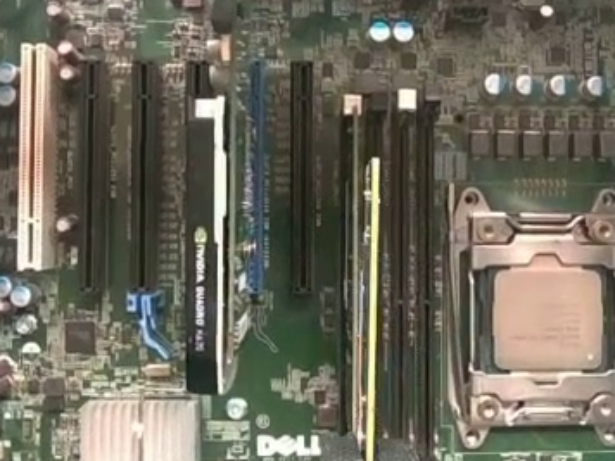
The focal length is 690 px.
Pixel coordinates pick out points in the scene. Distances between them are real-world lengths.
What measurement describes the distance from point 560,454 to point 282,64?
19.1 cm

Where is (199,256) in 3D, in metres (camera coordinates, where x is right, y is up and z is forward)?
(-0.032, -0.007, 0.202)

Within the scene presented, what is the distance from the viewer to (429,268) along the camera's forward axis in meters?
0.27

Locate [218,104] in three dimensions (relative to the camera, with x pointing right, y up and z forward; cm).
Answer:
(-2.6, 3.8, 20.3)

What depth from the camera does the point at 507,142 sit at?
26.7 centimetres

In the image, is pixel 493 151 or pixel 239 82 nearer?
pixel 239 82

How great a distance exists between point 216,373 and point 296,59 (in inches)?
5.18

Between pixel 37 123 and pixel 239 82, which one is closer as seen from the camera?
pixel 239 82

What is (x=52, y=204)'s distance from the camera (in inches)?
10.44

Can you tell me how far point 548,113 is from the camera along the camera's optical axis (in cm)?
27.2

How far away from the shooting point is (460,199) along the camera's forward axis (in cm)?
27.2

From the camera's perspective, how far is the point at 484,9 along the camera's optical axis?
262 millimetres

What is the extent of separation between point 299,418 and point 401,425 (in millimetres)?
40

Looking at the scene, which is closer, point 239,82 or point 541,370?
point 239,82

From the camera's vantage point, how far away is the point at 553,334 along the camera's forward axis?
265 mm

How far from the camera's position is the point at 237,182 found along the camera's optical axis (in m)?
0.21

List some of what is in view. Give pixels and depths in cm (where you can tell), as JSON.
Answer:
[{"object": "socket", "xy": [541, 318], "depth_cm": 26.5}, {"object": "ram", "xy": [372, 301]}]

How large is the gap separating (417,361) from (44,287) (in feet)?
0.49
